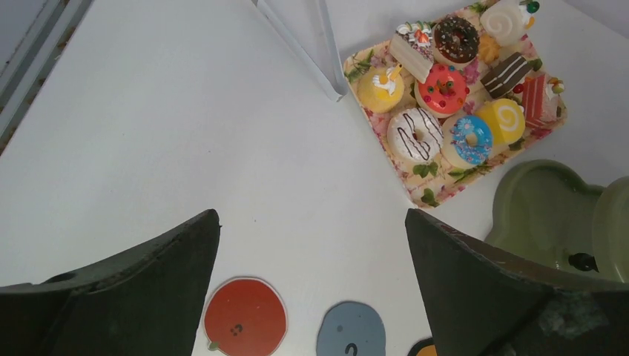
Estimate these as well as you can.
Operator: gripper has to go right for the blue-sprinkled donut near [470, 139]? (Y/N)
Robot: Y
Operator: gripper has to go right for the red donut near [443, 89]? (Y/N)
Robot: Y
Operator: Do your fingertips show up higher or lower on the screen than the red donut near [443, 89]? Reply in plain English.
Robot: In the picture, the fingertips appear lower than the red donut near [443, 89].
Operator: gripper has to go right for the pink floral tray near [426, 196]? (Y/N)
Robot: Y
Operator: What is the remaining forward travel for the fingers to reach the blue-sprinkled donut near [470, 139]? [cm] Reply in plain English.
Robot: The axial distance from the jaws to the blue-sprinkled donut near [470, 139] is 21.2 cm.
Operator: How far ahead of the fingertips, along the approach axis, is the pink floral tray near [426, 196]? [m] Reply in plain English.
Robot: Depth-wise, along the approach, the pink floral tray near [426, 196] lies in front of the fingers by 0.158 m.
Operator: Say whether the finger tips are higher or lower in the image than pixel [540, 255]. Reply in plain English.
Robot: The finger tips are higher in the image.
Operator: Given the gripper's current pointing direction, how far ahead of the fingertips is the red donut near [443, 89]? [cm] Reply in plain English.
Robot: Projected onto the approach axis, the distance from the fingertips to the red donut near [443, 89] comes to 25.6 cm.
